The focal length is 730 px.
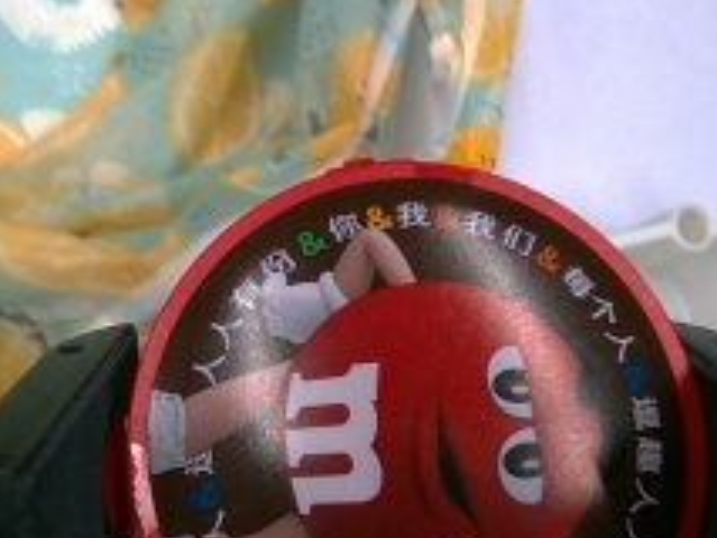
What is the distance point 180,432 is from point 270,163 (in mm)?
132

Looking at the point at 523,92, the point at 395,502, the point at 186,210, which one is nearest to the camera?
the point at 395,502

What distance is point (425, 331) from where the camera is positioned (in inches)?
3.26

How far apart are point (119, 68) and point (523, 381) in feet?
0.61

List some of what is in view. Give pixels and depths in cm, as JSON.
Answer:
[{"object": "round red tin", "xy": [408, 445], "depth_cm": 8.1}]

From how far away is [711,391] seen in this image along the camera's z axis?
0.08m

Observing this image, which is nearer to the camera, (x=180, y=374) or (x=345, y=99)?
(x=180, y=374)

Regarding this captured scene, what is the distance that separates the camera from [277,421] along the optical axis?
0.08m

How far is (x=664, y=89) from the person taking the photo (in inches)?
11.90

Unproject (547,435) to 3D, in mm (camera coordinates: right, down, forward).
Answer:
(21, 19, 82)

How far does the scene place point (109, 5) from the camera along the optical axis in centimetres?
23.1

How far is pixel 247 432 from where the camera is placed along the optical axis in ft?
0.26

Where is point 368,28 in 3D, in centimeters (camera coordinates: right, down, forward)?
(0.2, -6.5, 20.3)

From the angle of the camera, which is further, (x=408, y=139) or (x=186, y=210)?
(x=408, y=139)

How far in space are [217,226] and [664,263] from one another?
16.3 centimetres

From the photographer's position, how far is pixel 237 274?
83 millimetres

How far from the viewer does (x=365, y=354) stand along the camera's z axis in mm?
82

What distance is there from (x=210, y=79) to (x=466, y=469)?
0.567 ft
